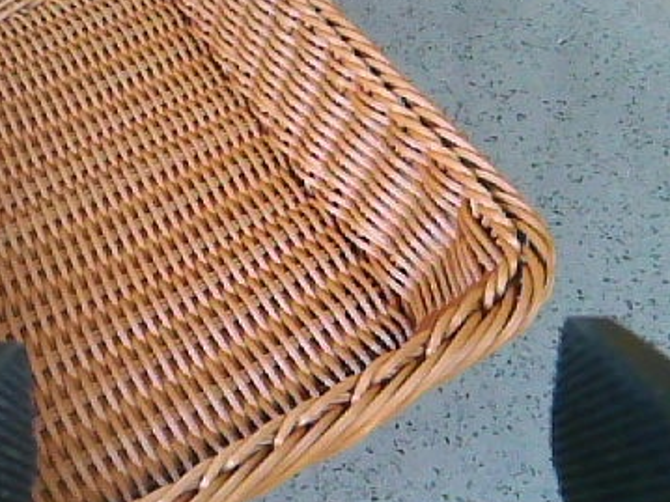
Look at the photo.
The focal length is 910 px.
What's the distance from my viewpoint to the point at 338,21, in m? About 0.346 meters
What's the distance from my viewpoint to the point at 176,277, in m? About 0.348 meters
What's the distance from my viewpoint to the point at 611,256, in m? About 0.348 meters
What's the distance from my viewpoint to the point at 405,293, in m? About 0.329 meters
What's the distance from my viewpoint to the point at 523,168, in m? About 0.376 meters
